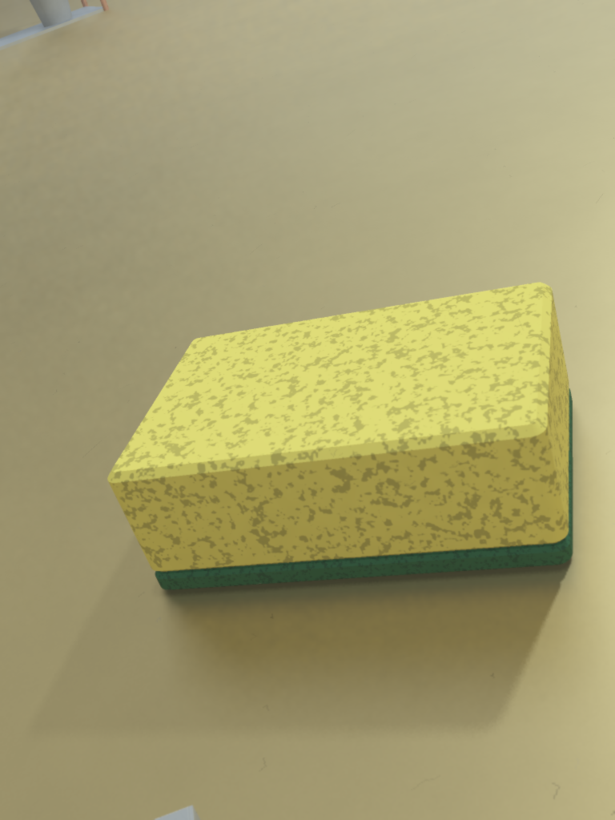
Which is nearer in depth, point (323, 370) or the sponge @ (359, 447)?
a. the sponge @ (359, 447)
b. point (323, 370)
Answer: a.
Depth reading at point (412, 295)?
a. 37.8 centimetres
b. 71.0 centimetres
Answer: a.
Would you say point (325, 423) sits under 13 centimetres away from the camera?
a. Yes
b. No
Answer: b.
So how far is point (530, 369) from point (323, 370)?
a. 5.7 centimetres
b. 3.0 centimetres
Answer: a.
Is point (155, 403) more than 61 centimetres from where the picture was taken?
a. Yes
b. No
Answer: b.
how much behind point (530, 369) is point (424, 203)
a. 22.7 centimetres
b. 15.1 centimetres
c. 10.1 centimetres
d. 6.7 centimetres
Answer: a.
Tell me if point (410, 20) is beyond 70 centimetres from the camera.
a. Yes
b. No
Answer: a.
